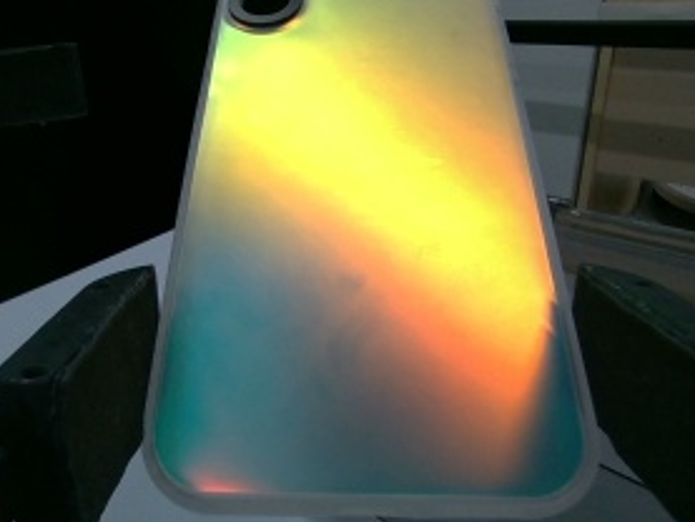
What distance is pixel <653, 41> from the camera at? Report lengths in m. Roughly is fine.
Approx. 0.94 m
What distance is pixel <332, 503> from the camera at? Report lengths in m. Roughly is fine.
Approx. 0.08 m
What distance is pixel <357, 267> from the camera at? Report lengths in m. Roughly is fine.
Approx. 0.10 m
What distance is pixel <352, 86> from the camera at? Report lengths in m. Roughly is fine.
Approx. 0.12 m
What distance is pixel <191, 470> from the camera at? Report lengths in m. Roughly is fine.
Approx. 0.08 m
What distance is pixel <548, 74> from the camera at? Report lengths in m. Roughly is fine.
Approx. 1.36 m
